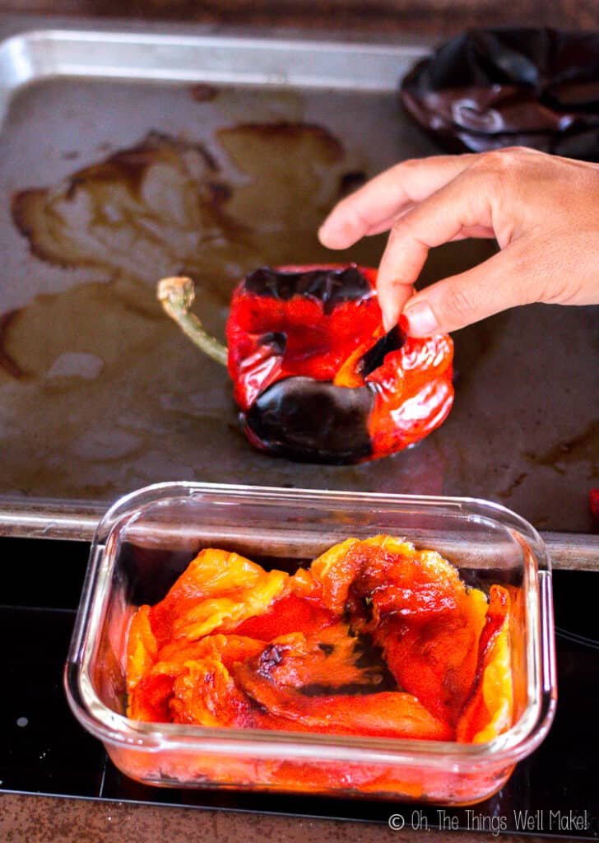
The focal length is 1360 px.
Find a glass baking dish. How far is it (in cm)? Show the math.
Position in the image: (290, 543)
Edges: (78, 621), (554, 655)
Size in pixels = √((554 − 78)² + (655 − 621)²) = 477 px
Physical size ≈ 18.5 cm
Distance from the camera = focal length × physical size ÷ size in pixels = 1360 × 18.5 ÷ 477 = 52.7 cm
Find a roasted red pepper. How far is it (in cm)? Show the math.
Position in the image: (328, 365)
Edges: (162, 282), (437, 424)
Size in pixels = √((437 − 162)² + (424 − 282)²) = 309 px
Physical size ≈ 14.1 cm
Distance from the camera = focal length × physical size ÷ size in pixels = 1360 × 14.1 ÷ 309 = 62.1 cm
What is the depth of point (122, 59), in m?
0.835
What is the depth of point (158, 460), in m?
0.637
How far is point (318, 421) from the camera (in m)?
0.610
